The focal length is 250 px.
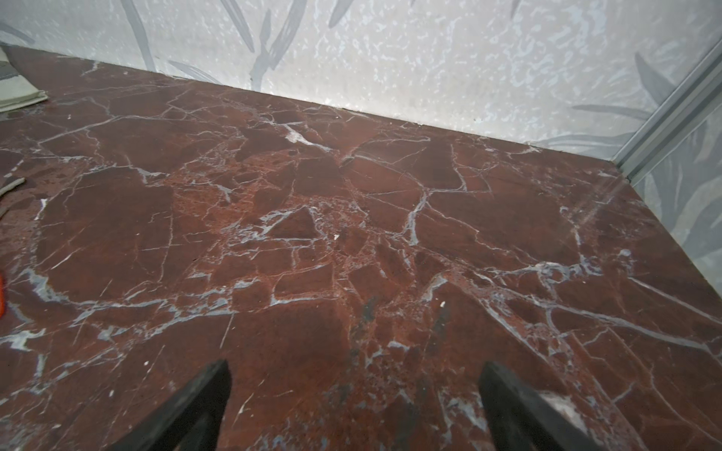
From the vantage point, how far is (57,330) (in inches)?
6.39

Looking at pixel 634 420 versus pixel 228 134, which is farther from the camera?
pixel 228 134

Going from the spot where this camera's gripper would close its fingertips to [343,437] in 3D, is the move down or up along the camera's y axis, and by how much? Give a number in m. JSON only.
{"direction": "down", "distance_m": 0.058}

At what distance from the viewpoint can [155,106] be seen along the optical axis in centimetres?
35.6

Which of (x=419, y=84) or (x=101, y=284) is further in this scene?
(x=419, y=84)

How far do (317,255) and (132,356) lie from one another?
133 millimetres

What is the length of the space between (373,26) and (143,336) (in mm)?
420

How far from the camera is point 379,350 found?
0.562ft

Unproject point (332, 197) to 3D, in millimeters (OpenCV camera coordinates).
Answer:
(-20, -29, 264)

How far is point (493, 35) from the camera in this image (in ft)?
1.110

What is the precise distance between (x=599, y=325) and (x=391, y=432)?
0.599 feet

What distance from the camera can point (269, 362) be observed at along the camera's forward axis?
16.1 cm

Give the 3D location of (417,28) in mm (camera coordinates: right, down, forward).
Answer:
(92, -257, 350)

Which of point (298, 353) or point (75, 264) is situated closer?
point (298, 353)

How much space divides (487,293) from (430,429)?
10.7 centimetres

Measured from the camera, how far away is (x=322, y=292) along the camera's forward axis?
19.5cm

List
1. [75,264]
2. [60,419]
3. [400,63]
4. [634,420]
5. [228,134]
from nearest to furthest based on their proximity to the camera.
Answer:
[60,419], [634,420], [75,264], [228,134], [400,63]

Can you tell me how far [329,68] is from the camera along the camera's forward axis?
406 mm

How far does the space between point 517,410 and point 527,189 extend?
0.296 meters

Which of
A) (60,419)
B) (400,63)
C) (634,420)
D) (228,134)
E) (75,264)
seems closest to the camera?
(60,419)

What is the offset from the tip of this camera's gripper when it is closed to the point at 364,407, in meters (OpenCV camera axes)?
(0.008, 0.049, 0.055)

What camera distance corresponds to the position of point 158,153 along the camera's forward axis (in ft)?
0.940

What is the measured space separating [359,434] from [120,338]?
159 millimetres

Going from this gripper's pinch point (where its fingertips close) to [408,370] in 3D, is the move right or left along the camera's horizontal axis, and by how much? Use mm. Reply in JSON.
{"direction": "right", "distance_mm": 38}

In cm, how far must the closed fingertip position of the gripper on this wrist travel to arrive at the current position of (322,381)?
7.5

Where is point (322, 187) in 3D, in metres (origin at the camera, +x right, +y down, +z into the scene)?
(-0.031, -0.040, 0.274)

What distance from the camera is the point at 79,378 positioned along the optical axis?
14.7 cm
